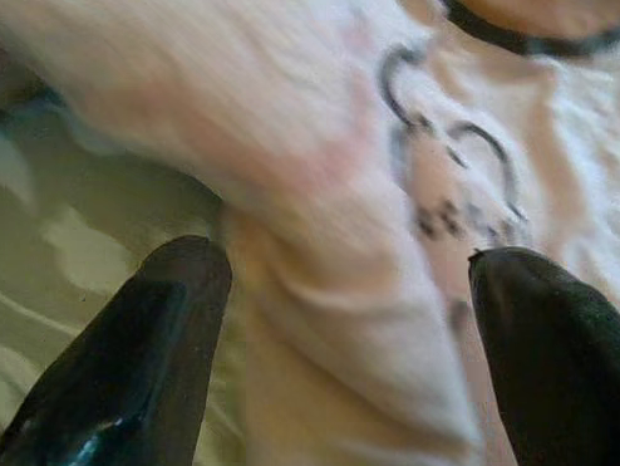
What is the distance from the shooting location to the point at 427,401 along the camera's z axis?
0.349 ft

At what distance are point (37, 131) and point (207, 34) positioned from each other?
0.297 ft

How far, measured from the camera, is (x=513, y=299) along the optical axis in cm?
8.3

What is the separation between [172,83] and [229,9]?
0.02 metres

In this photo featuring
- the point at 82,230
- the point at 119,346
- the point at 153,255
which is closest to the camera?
the point at 119,346

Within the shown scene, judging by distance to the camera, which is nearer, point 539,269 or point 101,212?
point 539,269

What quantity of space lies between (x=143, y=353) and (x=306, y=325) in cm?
5.2

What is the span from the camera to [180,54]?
0.10m

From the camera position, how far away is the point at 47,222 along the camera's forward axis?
0.16 meters

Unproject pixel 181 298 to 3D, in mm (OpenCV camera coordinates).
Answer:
(-18, 9, 72)

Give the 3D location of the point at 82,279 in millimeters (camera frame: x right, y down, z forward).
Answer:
(-69, 14, 154)

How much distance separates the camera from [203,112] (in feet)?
0.34

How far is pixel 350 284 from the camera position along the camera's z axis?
106mm

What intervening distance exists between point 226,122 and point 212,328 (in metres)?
0.04

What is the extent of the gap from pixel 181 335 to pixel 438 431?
0.07 m

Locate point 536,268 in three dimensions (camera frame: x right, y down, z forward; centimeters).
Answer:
(3.9, 0.6, 8.4)

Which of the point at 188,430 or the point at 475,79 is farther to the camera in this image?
the point at 475,79

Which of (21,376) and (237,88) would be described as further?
(21,376)

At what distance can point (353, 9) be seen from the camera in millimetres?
131

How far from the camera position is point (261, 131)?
0.339 feet

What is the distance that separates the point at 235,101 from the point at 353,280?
4.4 centimetres

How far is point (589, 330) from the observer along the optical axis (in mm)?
65

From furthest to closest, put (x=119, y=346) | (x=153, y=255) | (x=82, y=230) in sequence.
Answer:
(x=82, y=230), (x=153, y=255), (x=119, y=346)
